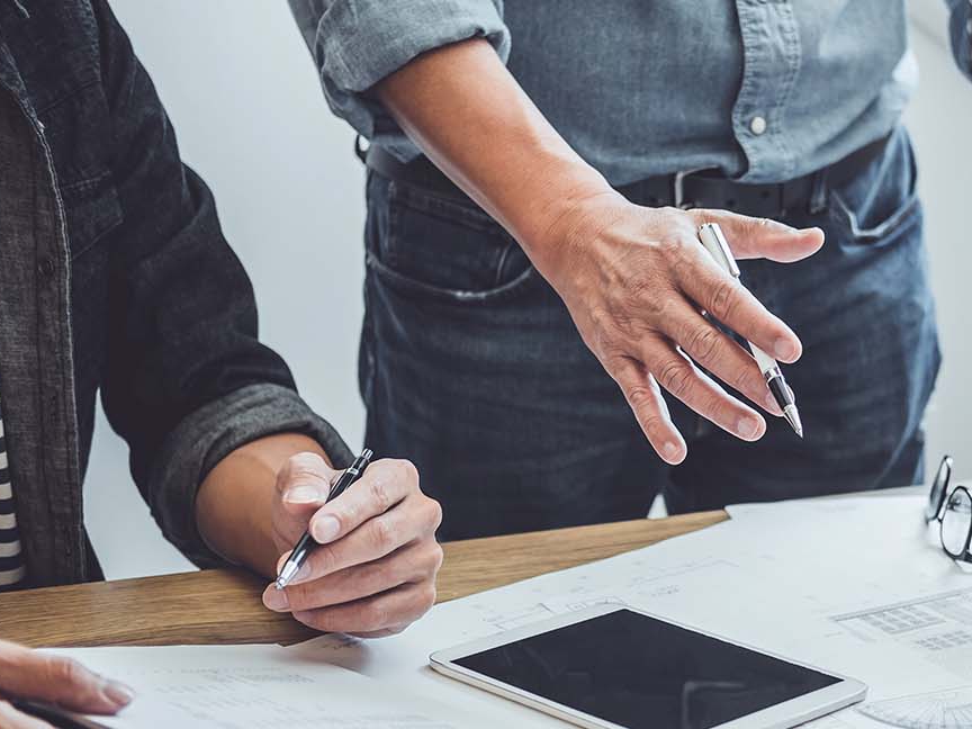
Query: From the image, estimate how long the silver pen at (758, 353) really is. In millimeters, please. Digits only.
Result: 128
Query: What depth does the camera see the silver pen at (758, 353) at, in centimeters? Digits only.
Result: 111
